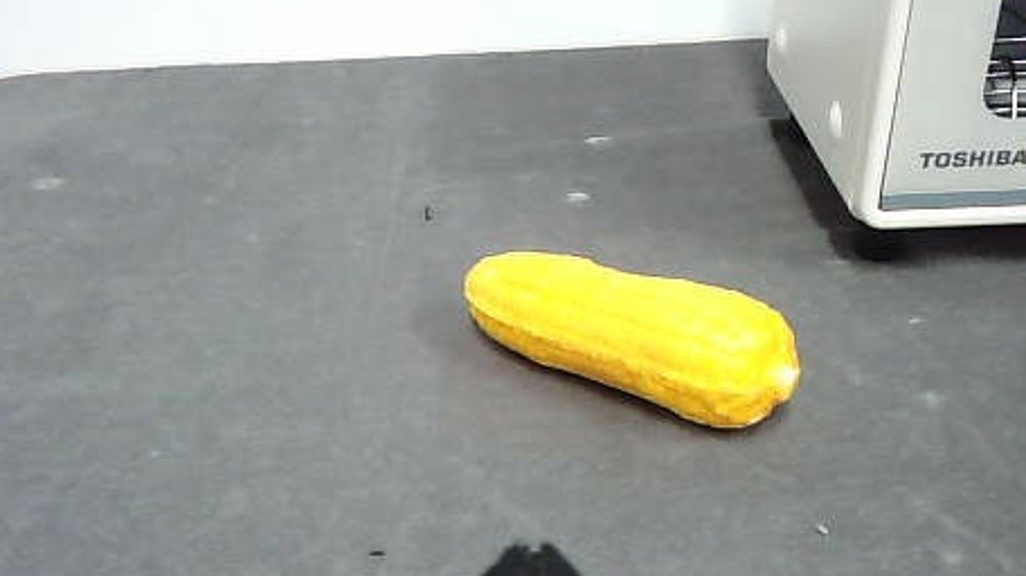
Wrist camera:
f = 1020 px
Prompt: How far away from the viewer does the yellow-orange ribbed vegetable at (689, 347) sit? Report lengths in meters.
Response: From where the picture was taken, the yellow-orange ribbed vegetable at (689, 347) is about 0.330 meters away.

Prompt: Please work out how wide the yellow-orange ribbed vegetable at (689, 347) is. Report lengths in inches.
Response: The physical width of the yellow-orange ribbed vegetable at (689, 347) comes out to 1.6 inches.

